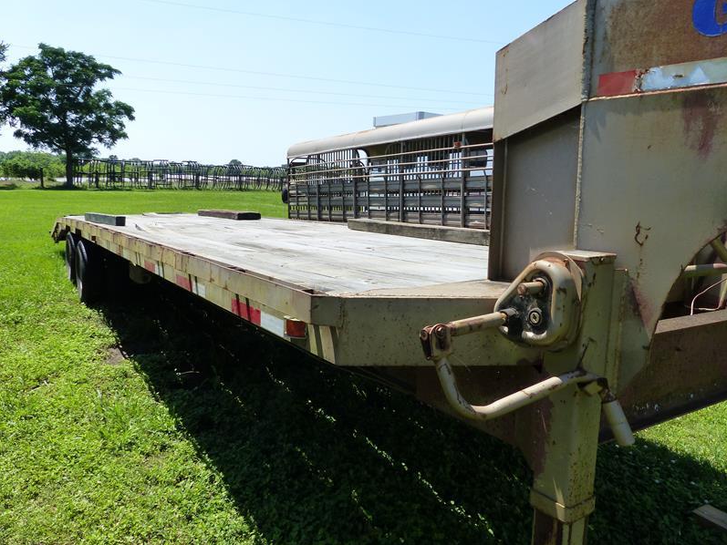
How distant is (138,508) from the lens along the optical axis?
3.20 metres

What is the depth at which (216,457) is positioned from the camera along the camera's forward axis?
375cm

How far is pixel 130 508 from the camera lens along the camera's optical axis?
3.19 m

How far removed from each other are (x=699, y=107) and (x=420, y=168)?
11.4 m

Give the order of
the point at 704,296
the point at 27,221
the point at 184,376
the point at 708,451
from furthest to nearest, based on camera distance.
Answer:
the point at 27,221 → the point at 184,376 → the point at 708,451 → the point at 704,296

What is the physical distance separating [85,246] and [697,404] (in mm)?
6573

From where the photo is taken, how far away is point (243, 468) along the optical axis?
3583 millimetres

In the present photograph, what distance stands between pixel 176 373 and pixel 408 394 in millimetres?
3266

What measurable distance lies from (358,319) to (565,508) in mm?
804

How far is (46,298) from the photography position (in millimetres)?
7161

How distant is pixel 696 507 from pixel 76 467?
3.58 meters

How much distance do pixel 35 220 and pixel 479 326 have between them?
17.6 metres

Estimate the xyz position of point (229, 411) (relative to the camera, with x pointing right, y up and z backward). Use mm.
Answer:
(-981, -1018, -4437)

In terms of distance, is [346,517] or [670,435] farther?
[670,435]

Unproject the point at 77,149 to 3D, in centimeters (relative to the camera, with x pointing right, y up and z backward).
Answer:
(-2332, 1002, -4951)

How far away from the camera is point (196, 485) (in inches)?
135

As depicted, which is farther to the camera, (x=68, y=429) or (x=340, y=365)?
(x=68, y=429)

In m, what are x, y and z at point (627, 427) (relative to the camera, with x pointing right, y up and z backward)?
(0.77, -0.45, -1.77)

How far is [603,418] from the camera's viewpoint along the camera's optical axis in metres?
2.05

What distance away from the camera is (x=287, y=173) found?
16873 mm

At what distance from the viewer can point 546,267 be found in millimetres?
1688

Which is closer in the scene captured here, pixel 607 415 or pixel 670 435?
pixel 607 415

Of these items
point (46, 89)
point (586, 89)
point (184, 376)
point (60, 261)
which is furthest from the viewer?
point (46, 89)
